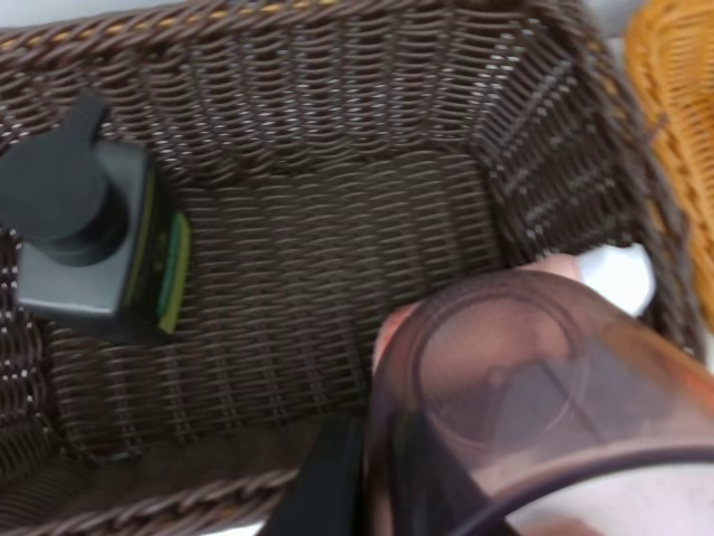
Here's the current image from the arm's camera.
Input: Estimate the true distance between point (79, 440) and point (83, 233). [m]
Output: 0.145 m.
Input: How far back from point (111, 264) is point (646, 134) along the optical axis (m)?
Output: 0.036 m.
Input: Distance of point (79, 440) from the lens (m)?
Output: 0.306 m.
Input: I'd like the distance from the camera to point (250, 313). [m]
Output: 0.326 m.
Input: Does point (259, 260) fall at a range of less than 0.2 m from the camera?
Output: No.
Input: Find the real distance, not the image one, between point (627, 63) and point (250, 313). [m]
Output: 0.212 m.
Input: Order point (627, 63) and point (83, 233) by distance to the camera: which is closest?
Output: Point (83, 233).
